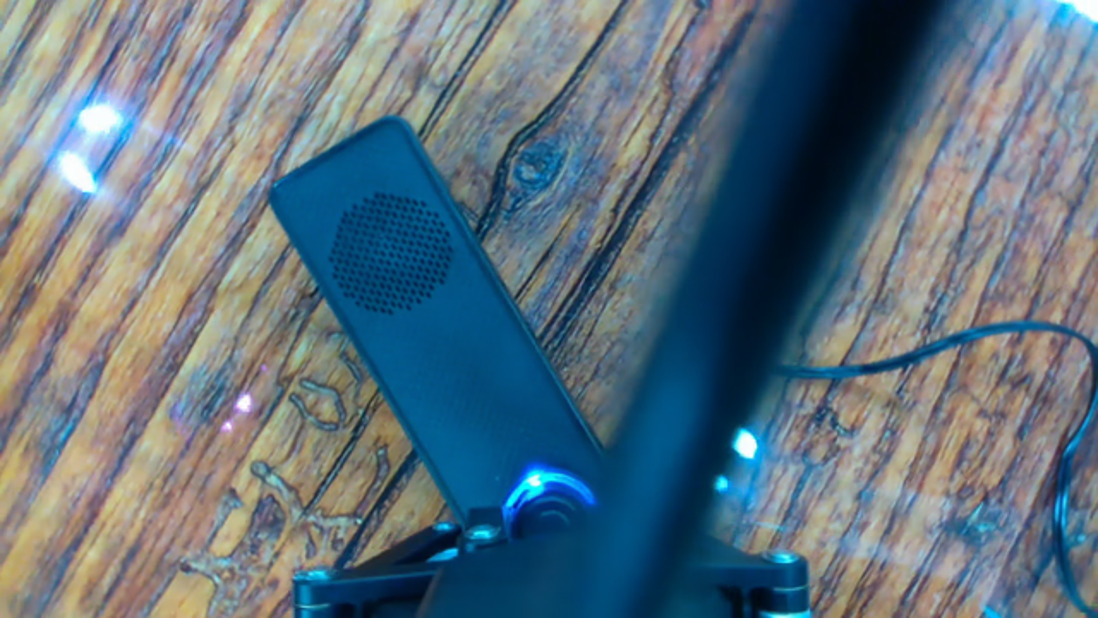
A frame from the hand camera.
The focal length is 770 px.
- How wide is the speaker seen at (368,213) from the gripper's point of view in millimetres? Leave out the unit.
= 58
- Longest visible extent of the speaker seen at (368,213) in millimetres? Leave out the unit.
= 138
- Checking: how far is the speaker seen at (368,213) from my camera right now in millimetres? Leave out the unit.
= 281
